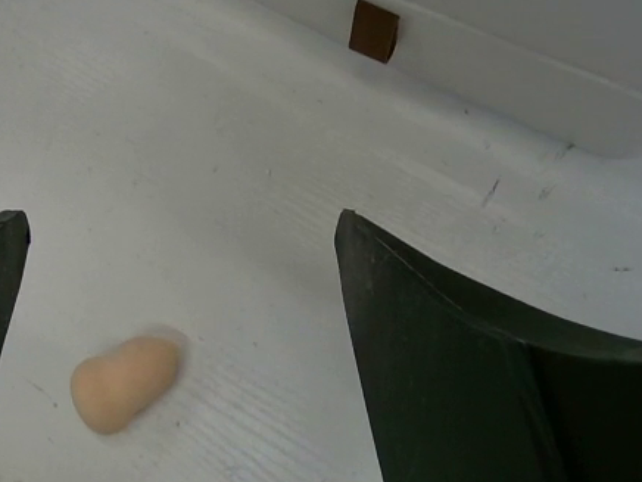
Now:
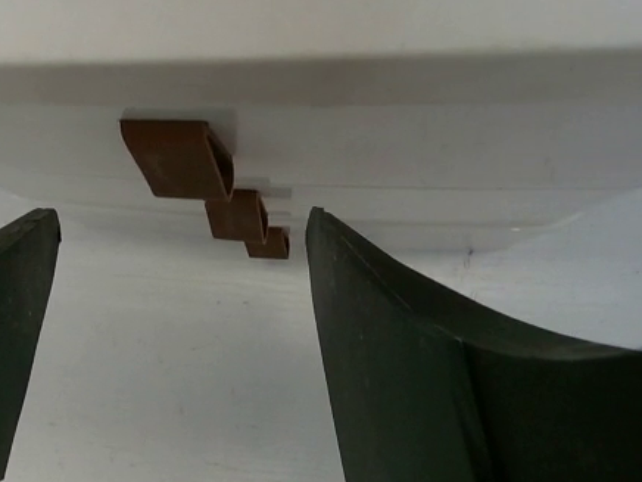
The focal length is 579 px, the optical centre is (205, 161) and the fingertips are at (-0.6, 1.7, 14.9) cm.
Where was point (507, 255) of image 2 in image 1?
[606, 166]
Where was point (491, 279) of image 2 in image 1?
[578, 181]
